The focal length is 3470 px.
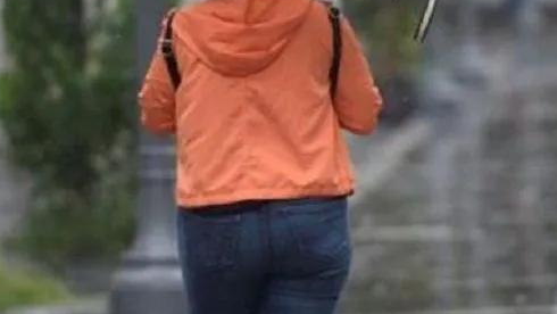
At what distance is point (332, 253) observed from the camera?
8250 millimetres

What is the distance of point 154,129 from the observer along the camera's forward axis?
27.9 feet

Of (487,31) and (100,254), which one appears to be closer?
(100,254)

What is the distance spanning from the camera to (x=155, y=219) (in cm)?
1535

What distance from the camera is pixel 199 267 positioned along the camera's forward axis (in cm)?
825

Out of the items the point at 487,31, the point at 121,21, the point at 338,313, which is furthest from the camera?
the point at 487,31

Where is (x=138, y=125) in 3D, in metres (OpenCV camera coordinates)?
(-0.72, -0.16, 17.86)

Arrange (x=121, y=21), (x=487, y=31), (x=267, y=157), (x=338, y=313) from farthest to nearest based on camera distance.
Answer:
(x=487, y=31) → (x=121, y=21) → (x=338, y=313) → (x=267, y=157)

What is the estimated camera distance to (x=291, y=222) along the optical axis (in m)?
8.19

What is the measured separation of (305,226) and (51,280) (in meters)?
8.82

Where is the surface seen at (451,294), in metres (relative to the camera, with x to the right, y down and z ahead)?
(0.80, 0.63, 16.01)

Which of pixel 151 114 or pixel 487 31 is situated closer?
pixel 151 114

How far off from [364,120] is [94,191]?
10.1m

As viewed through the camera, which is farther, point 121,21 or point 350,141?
point 350,141

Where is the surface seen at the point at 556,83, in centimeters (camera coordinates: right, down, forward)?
(314, -83, 3917)

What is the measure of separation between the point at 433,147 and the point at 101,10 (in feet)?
33.7

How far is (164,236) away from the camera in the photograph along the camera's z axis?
1524 cm

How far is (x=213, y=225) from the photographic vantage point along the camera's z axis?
822cm

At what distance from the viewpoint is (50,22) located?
18251mm

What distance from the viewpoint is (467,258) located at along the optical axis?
17838 mm

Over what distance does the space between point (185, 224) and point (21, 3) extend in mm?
9869

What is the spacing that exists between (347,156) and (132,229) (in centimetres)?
983

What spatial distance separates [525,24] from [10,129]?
116 feet
